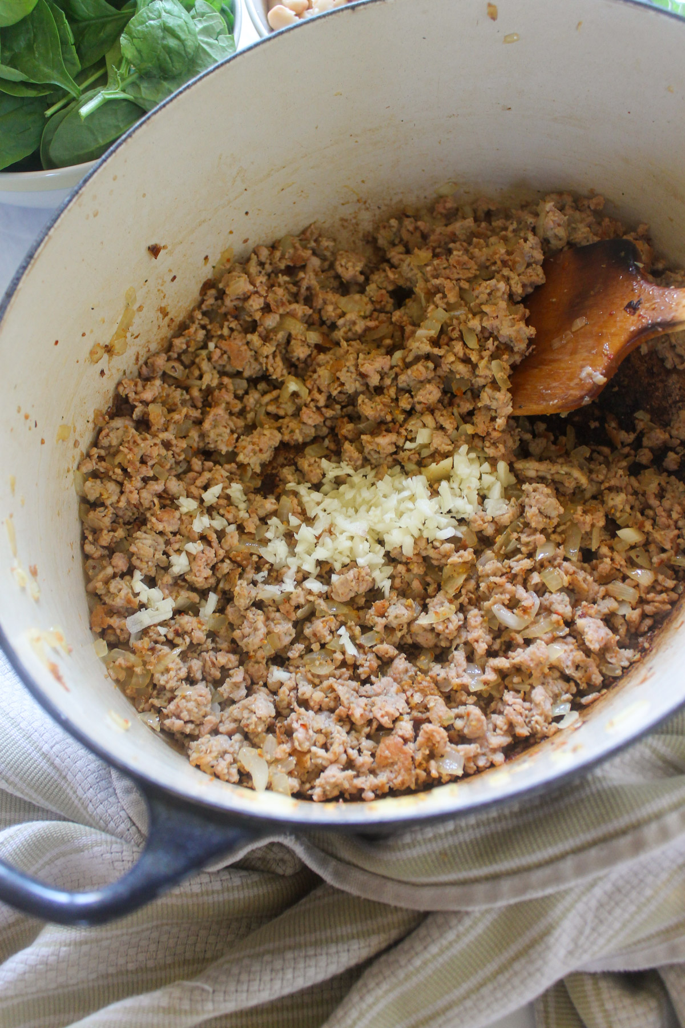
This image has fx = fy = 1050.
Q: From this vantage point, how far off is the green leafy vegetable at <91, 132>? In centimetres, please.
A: Maybe 51.4 cm.
